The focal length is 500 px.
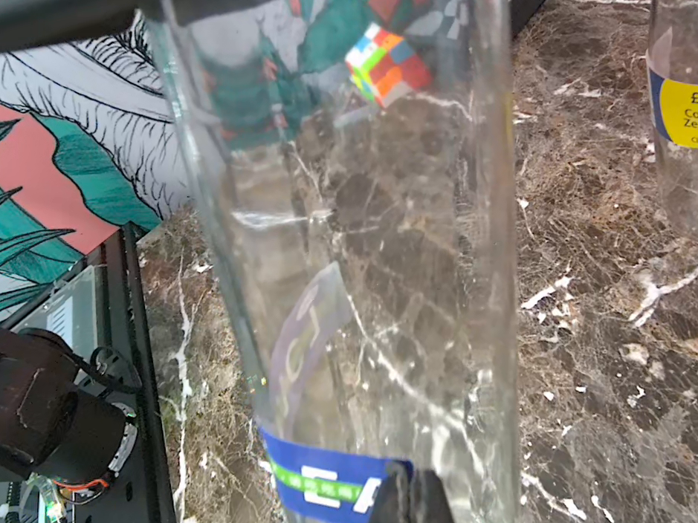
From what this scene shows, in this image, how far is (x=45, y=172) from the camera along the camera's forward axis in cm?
63.6

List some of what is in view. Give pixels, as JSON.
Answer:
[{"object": "bottle", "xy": [354, 216]}]

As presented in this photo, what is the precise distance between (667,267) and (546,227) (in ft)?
0.29

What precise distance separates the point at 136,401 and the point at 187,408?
0.192 feet

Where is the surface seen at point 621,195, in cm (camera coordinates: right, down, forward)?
(20.7, -4.7, 35.7)

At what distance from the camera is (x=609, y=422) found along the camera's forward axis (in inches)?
11.43

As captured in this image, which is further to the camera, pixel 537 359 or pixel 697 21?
pixel 537 359

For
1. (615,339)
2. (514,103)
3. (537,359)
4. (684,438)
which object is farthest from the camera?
(514,103)

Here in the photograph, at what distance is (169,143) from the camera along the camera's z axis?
67.1 centimetres

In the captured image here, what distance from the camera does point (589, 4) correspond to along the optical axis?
0.48 meters

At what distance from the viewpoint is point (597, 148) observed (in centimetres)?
39.0

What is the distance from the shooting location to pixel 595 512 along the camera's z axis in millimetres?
274

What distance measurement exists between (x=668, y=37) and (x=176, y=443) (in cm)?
45.2

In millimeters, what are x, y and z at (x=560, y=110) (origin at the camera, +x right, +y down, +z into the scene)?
(194, -129, 431)

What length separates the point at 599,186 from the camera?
1.216ft

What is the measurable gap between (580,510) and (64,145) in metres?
0.64

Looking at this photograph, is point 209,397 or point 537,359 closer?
point 537,359

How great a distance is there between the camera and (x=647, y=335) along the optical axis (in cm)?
30.2
